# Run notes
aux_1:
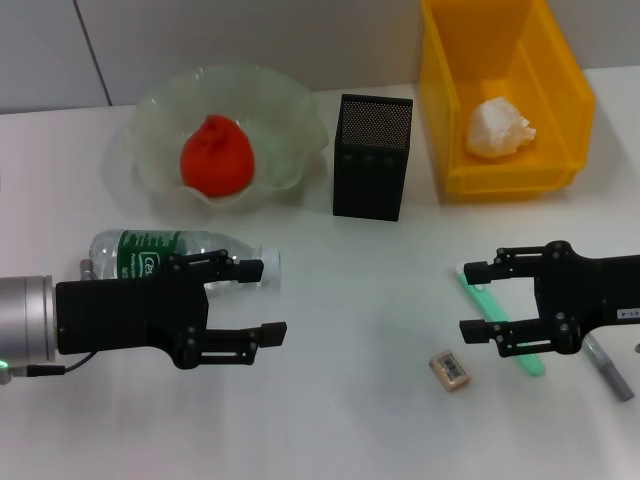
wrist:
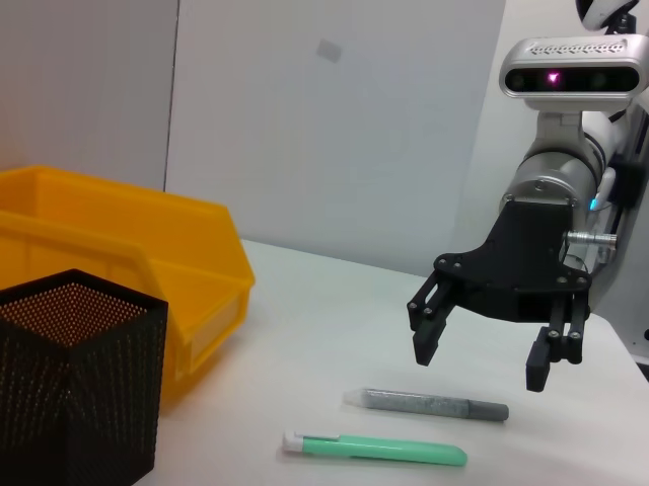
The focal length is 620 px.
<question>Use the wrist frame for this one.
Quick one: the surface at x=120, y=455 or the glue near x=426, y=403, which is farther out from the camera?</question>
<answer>The glue near x=426, y=403.</answer>
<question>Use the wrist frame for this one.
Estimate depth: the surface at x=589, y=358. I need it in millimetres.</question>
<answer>644 mm.</answer>
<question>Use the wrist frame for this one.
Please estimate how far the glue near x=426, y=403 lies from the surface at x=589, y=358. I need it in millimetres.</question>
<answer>255 mm.</answer>
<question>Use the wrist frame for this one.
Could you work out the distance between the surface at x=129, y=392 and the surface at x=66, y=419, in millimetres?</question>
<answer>42 mm.</answer>
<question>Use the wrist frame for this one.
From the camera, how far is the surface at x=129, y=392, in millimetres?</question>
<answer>331 mm.</answer>
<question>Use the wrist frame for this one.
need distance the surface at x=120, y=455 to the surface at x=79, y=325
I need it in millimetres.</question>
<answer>83 mm.</answer>
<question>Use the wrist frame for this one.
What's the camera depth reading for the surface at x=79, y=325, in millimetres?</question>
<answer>375 mm.</answer>
